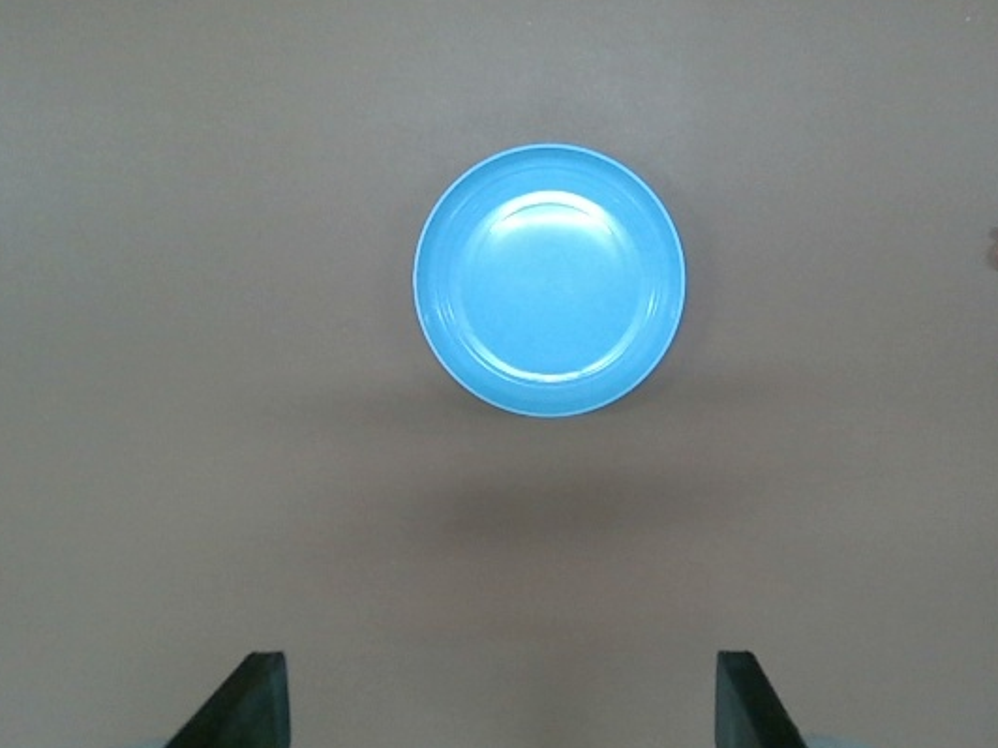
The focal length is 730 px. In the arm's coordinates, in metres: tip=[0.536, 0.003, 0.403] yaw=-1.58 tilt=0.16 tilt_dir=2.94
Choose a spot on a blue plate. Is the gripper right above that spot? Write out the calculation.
Blue plate: at (550, 267)
Spot straight below the gripper: (551, 346)
Offset right in the image ≈ 0.000 m
Offset up in the image ≈ 0.060 m
Image right, in the arm's axes = (cos(yaw), sin(yaw)) = (cos(-1.58), sin(-1.58)) = (-0.009, -1.000)
Image up, in the arm's axes = (-sin(yaw), cos(yaw)) = (1.000, -0.009)
Move = offset right × image right + offset up × image up = 0.000 × (-0.009, -1.000) + 0.060 × (1.000, -0.009) = (0.060, -0.001) m
New position = tip + move = (0.536, 0.003) + (0.060, -0.001) = (0.596, 0.002) m
Length of the move = √(0.060² + (-0.001)²) = 0.060 m
Lined up (within 0.02 m)? 0.060 ≥ 0.02, so no
